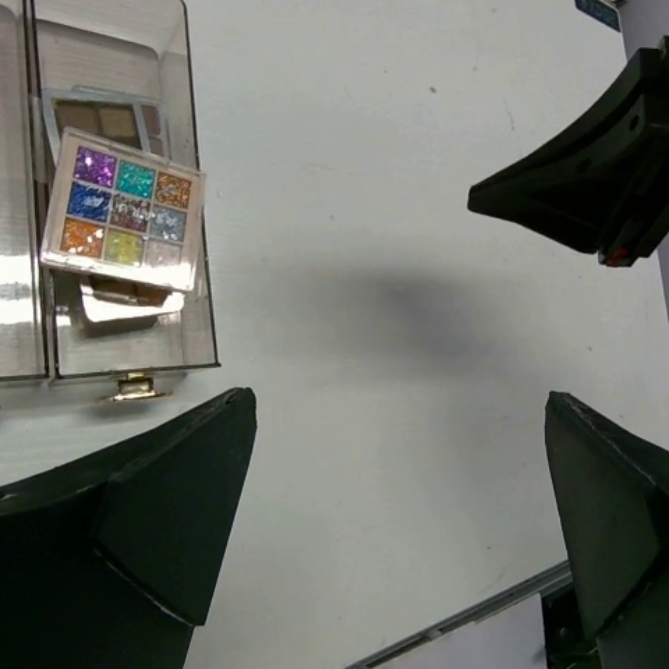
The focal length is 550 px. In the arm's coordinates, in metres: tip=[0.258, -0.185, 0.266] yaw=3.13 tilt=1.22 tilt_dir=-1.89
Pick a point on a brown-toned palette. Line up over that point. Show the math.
Brown-toned palette: pixel (105, 120)
Going straight down, the gripper lands at: (151, 433)
Offset right in the image ≈ -0.054 m
Offset up in the image ≈ 0.175 m
Image right, in the arm's axes = (cos(yaw), sin(yaw)) = (cos(3.13), sin(3.13)) = (-1.000, 0.012)
Image up, in the arm's axes = (-sin(yaw), cos(yaw)) = (-0.012, -1.000)
Move = offset right · image right + offset up · image up = -0.054 · (-1.000, 0.012) + 0.175 · (-0.012, -1.000) = (0.052, -0.176) m
Target = tip + move = (0.258, -0.185) + (0.052, -0.176) = (0.310, -0.361) m
Length of the move = √(0.052² + (-0.176)²) = 0.184 m
Lined up already (within 0.02 m)? 0.184 ≥ 0.02, so no
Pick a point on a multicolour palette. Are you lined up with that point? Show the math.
Multicolour palette: pixel (127, 209)
Going straight down, the gripper lands at: (151, 433)
Offset right in the image ≈ -0.041 m
Offset up in the image ≈ 0.112 m
Image right, in the arm's axes = (cos(yaw), sin(yaw)) = (cos(3.13), sin(3.13)) = (-1.000, 0.012)
Image up, in the arm's axes = (-sin(yaw), cos(yaw)) = (-0.012, -1.000)
Move = offset right · image right + offset up · image up = -0.041 · (-1.000, 0.012) + 0.112 · (-0.012, -1.000) = (0.040, -0.112) m
Target = tip + move = (0.258, -0.185) + (0.040, -0.112) = (0.298, -0.297) m
Length of the move = √(0.040² + (-0.112)²) = 0.119 m
Lined up (within 0.02 m)? 0.119 ≥ 0.02, so no
